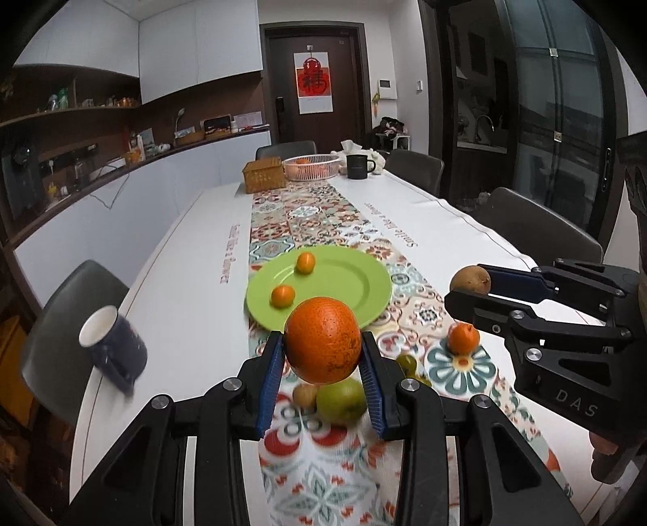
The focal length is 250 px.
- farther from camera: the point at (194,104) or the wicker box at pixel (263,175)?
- The point at (194,104)
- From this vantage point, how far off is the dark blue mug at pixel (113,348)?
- 8.7in
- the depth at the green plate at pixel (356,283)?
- 15.2in
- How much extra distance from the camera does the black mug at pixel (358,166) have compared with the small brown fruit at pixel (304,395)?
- 26.9in
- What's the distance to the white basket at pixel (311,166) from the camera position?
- 36.1in
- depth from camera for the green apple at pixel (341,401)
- 7.7in
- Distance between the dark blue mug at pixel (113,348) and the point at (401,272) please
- 17.8in
